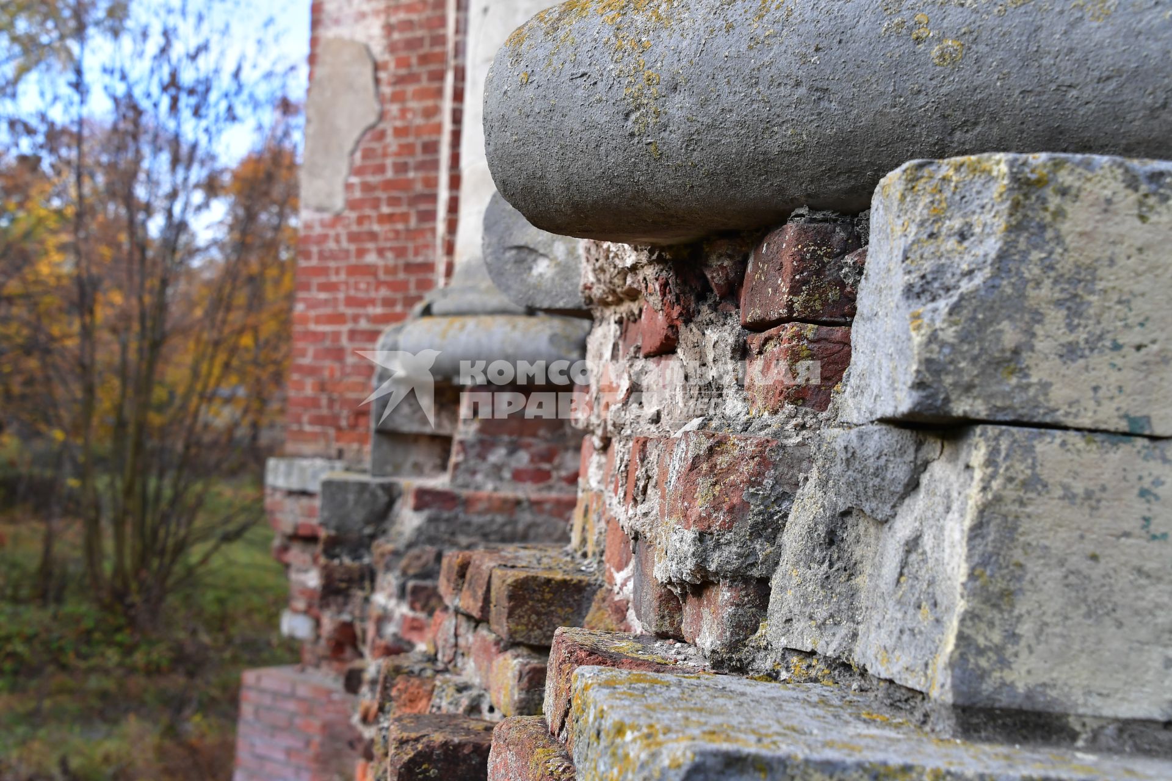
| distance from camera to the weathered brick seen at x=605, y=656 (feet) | 5 |
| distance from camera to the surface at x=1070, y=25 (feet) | 4 |
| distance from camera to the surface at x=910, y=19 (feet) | 4 |
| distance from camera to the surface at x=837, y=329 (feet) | 5 |
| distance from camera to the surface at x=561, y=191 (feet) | 5 |
